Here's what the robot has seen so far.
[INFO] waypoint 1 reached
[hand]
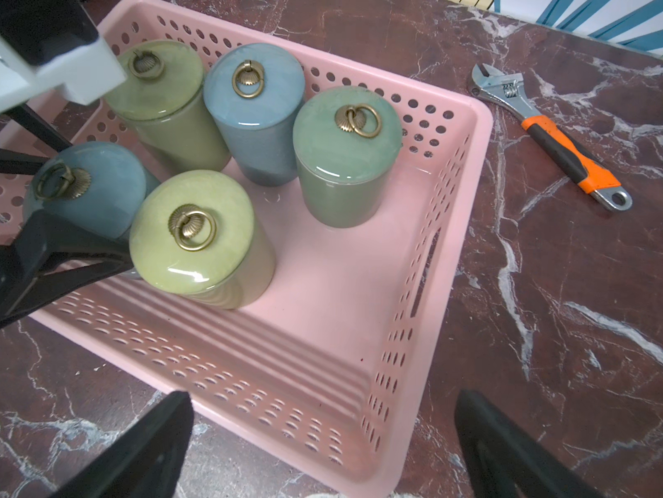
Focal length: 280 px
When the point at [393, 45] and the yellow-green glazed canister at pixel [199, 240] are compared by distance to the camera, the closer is the yellow-green glazed canister at pixel [199, 240].
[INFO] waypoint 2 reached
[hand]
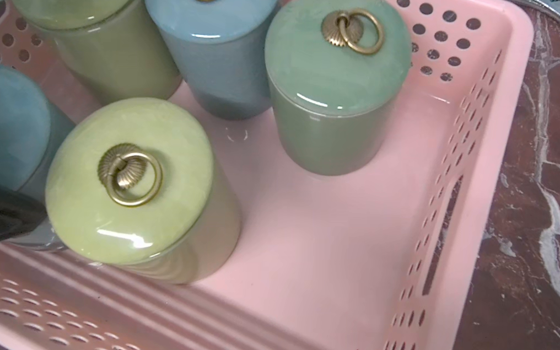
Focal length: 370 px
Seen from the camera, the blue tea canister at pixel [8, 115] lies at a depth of 0.193 metres.
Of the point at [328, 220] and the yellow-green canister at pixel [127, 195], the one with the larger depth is the point at [328, 220].
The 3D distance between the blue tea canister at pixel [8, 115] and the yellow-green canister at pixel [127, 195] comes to 0.078 metres.
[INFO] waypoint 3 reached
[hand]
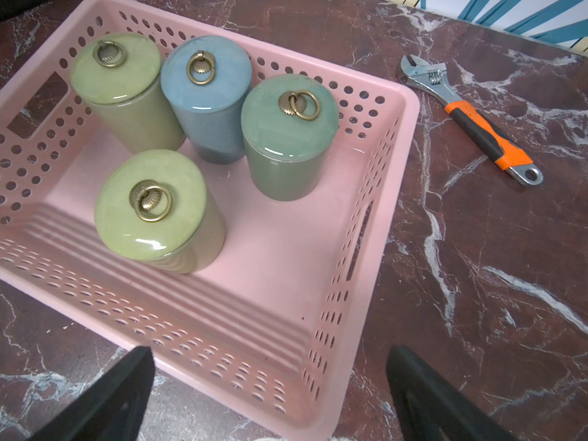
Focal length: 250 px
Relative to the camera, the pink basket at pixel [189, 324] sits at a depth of 0.222 metres.
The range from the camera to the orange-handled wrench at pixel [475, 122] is 0.306 metres.
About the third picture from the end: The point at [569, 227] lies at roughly 0.277 metres from the camera.
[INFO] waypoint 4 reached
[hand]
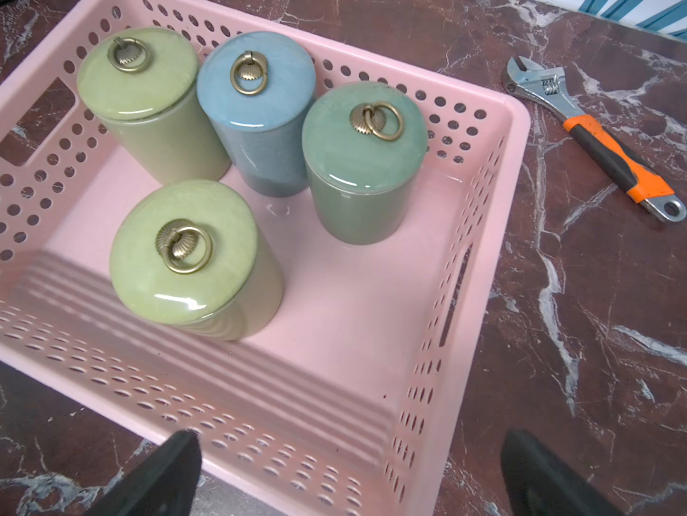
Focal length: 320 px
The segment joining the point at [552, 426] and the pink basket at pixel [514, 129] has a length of 0.194 metres.
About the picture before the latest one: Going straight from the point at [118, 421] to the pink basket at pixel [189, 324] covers 0.158 metres.
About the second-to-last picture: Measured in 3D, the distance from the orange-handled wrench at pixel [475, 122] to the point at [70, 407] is 0.392 metres.
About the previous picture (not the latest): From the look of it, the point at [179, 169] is 0.171 metres from the camera.
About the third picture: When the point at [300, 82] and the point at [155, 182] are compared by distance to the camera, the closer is the point at [155, 182].
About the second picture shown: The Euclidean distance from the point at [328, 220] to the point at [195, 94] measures 0.131 metres.
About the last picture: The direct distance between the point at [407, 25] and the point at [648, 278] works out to 0.327 metres.
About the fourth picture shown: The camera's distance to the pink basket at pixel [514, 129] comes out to 0.207 metres.
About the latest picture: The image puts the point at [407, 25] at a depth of 0.358 metres.
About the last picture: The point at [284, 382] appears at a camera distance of 0.235 metres.
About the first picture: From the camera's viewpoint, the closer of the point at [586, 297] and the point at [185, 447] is the point at [185, 447].
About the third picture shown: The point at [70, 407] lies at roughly 0.060 metres from the camera.
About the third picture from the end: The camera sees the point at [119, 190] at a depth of 0.169 metres.
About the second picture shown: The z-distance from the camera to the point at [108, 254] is 0.168 metres.
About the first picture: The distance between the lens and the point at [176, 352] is 0.202 metres.
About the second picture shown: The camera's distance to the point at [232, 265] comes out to 0.250 metres.
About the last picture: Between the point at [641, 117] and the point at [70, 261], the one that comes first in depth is the point at [70, 261].
